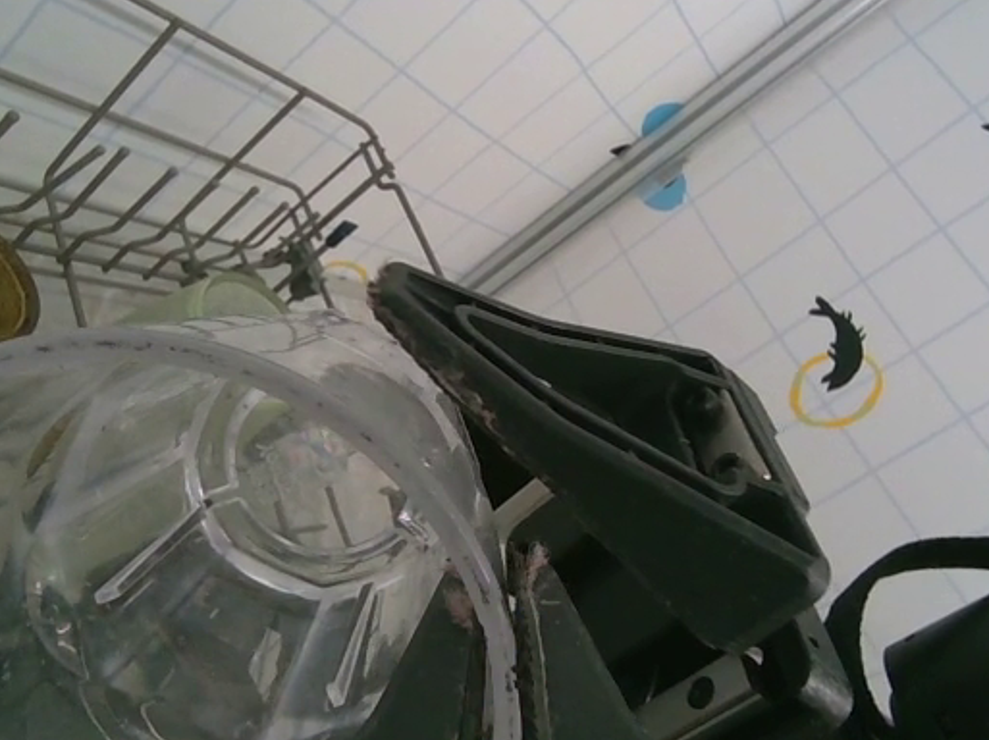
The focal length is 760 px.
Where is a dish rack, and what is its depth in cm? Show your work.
Location: (80, 216)
Edges: (60, 280), (197, 27)
Apparent size = √((197 − 60)² + (280 − 27)²) = 288 px
Actual size ≈ 17.0 cm
Depth = focal length × actual size / apparent size = 760 × 17.0 / 288 = 44.9 cm
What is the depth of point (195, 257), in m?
0.545
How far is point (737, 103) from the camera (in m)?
0.724
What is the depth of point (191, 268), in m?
0.506
